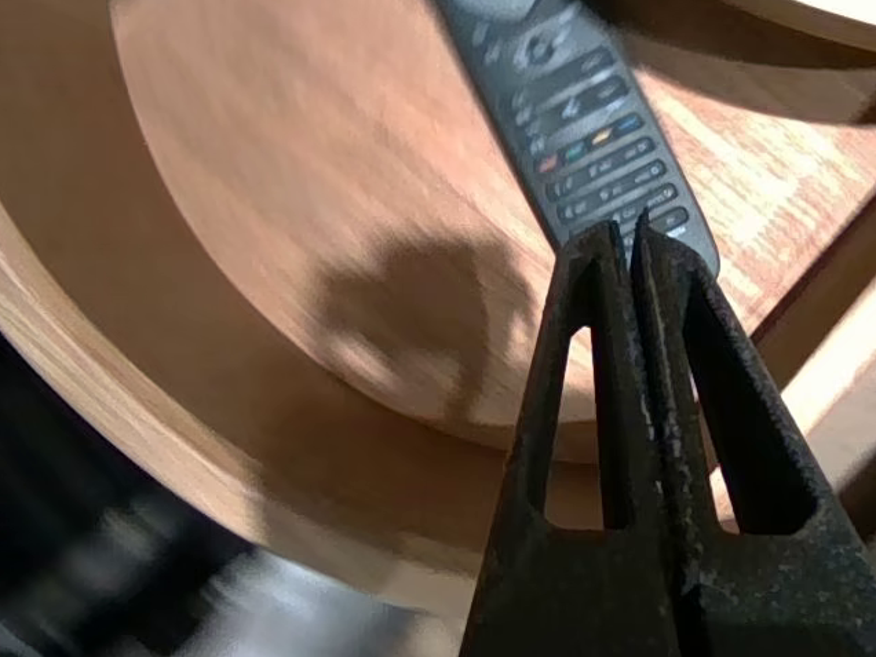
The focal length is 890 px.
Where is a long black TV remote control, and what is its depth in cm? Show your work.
Pixel: (546, 66)
Opposite edges: (463, 64), (585, 4)
Size in pixels = √((585 − 463)² + (64 − 4)²) = 136 px
Real size ≈ 4.7 cm
Depth = focal length × real size ÷ size in pixels = 890 × 4.7 ÷ 136 = 30.8 cm
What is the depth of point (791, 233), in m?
0.32
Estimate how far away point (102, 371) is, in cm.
21.7
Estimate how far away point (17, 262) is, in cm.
21.9
